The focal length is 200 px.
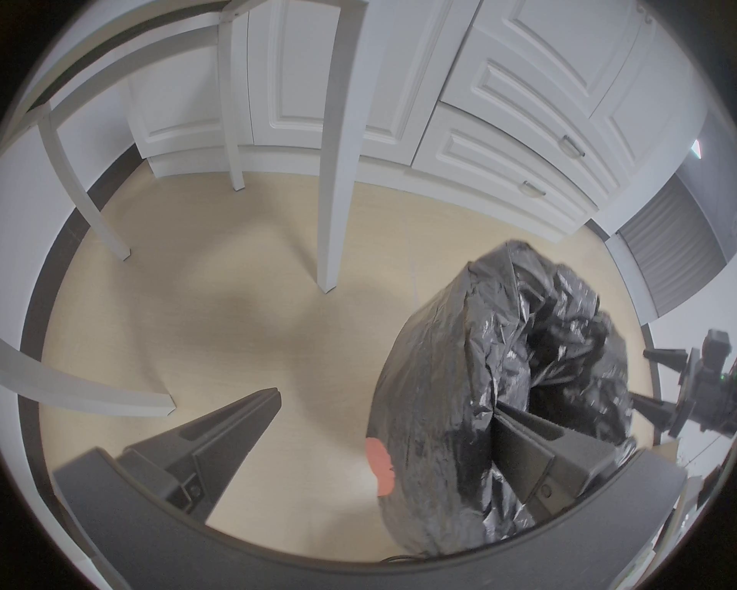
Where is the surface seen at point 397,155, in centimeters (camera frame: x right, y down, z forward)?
(7.3, -35.1, 43.2)

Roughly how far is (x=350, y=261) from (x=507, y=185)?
53.2cm

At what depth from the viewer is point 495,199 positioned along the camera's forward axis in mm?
533

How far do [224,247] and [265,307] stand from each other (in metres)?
0.168

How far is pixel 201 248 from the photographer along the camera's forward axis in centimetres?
32.4

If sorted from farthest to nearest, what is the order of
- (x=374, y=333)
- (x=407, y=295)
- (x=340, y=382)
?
(x=407, y=295), (x=374, y=333), (x=340, y=382)

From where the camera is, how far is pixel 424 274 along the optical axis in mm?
413

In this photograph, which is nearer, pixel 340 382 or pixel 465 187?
pixel 340 382

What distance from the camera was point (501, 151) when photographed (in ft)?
1.252

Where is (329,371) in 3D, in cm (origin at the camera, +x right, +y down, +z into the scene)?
(-5.9, 11.4, 28.6)

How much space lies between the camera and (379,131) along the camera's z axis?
1.237 feet

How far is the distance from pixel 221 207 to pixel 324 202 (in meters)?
0.373

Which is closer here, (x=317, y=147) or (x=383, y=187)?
(x=317, y=147)

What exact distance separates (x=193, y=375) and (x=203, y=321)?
8.9 cm

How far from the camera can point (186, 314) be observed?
26.5 centimetres

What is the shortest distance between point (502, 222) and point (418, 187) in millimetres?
357

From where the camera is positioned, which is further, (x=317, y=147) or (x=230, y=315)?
(x=317, y=147)

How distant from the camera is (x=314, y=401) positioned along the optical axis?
262 millimetres

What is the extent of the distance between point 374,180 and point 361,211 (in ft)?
0.429

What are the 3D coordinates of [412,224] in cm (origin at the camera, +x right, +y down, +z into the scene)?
(11.0, -18.0, 48.0)

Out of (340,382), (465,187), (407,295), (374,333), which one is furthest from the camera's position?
(465,187)

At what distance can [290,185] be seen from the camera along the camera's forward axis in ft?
1.494

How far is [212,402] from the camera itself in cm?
22.3
